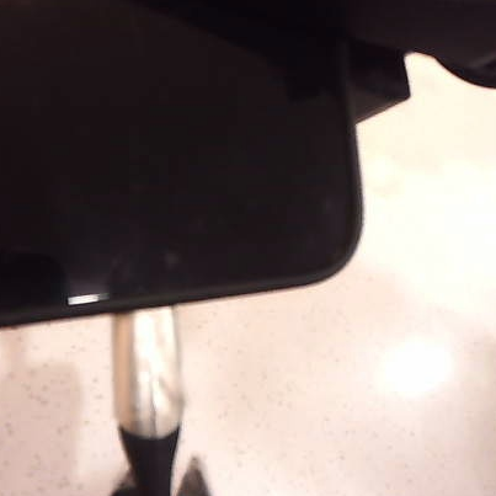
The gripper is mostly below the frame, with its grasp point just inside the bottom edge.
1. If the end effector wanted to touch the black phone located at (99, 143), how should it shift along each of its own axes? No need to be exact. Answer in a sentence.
I can touch the black phone located at (99, 143) with my fingertips by moving 0.01 m left, 0.06 m up and 0.01 m forward.
